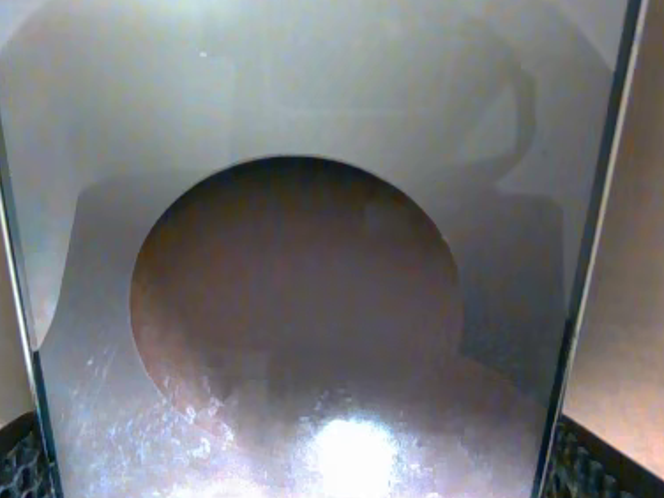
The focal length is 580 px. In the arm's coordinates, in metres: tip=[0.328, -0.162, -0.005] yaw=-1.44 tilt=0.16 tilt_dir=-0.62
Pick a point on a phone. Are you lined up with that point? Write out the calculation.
Phone: at (304, 110)
Where the gripper would land: (293, 449)
Error right in the picture: about 0.001 m
Error up in the picture: about 0.055 m
Picture right, in the arm's axes = (cos(yaw), sin(yaw)) = (cos(-1.44), sin(-1.44)) = (0.130, -0.991)
Picture up, in the arm's axes = (-sin(yaw), cos(yaw)) = (0.991, 0.130)
Move = error right * picture right + error up * picture up = 0.001 * (0.130, -0.991) + 0.055 * (0.991, 0.130) = (0.055, 0.006) m
Target = tip + move = (0.328, -0.162) + (0.055, 0.006) = (0.383, -0.156) m
Distance to move = sqrt(0.055^2 + 0.006^2) = 0.055 m
Lined up (within 0.02 m)? 0.055 >= 0.02, so no
